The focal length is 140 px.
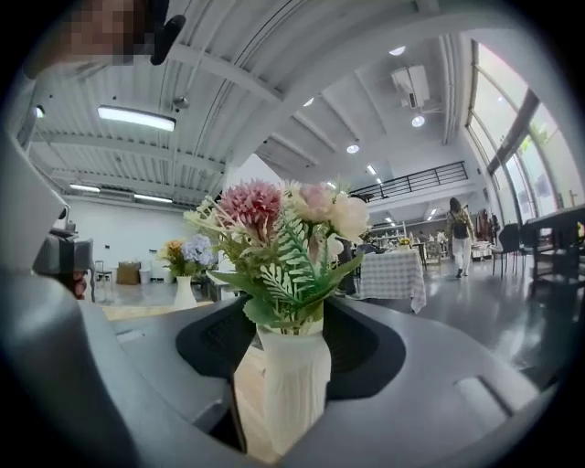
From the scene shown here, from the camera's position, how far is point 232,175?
233.8cm

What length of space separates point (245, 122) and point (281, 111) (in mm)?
718

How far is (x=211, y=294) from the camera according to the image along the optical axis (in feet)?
6.031

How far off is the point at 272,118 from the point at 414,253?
7.282ft

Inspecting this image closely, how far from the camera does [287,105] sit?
1.270 m

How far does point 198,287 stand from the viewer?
3525 millimetres

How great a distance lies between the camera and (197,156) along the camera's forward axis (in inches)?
90.47

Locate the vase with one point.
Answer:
(292, 384)

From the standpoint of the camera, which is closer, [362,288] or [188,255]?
[188,255]

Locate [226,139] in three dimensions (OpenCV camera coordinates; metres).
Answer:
(-1.106, -1.549, 2.004)

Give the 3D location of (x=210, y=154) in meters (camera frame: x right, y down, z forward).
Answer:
(-1.587, -1.481, 2.327)

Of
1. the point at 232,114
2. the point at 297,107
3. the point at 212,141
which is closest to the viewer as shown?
the point at 297,107

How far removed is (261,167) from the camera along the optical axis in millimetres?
3666

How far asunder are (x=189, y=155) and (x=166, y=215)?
3.036 meters

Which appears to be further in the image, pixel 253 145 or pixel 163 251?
pixel 253 145

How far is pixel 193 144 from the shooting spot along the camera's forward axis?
1960 millimetres

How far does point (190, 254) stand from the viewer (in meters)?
0.439

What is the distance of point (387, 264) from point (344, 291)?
32.60 inches
